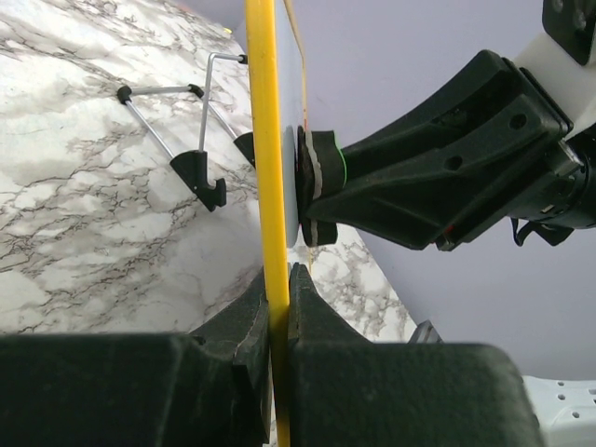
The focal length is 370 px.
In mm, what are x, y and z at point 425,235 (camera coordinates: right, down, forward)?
(75, 4, 220)

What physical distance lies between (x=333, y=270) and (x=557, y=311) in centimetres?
39.4

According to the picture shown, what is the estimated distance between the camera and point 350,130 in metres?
0.72

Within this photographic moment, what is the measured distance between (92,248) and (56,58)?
216mm

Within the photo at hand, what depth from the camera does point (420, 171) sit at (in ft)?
0.61

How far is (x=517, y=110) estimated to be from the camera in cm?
16.7

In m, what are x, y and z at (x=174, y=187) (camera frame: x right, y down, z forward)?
(-0.134, -0.043, 0.389)

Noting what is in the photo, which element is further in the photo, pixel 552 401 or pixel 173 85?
pixel 173 85

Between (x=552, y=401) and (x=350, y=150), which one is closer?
(x=350, y=150)

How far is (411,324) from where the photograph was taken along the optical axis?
66.2cm

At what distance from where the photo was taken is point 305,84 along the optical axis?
0.74 m

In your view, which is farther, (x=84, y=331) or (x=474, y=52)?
(x=474, y=52)

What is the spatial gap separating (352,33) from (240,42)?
10.00 inches

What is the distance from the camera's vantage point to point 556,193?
20.8cm

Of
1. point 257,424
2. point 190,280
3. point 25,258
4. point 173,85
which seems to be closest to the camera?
point 257,424

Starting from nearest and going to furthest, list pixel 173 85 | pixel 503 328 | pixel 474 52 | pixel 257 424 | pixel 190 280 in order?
pixel 257 424 → pixel 190 280 → pixel 173 85 → pixel 474 52 → pixel 503 328

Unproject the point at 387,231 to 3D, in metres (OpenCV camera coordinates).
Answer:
(0.053, 0.002, 0.221)

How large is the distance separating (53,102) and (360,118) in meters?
0.52

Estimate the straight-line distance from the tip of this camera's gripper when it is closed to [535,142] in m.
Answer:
0.13

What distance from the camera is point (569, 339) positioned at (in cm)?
60.7

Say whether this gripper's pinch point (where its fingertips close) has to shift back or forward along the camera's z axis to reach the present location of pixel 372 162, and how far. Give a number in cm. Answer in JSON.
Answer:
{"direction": "forward", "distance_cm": 6.2}

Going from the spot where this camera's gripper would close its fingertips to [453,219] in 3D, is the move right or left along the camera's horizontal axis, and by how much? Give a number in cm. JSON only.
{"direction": "right", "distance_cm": 9.2}

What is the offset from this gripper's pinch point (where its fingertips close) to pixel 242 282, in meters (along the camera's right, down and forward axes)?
(-0.055, 0.040, 0.241)

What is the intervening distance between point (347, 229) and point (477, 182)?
491 mm

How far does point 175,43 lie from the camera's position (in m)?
0.56

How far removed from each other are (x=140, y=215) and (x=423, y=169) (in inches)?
10.15

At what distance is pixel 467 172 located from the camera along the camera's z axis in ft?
0.59
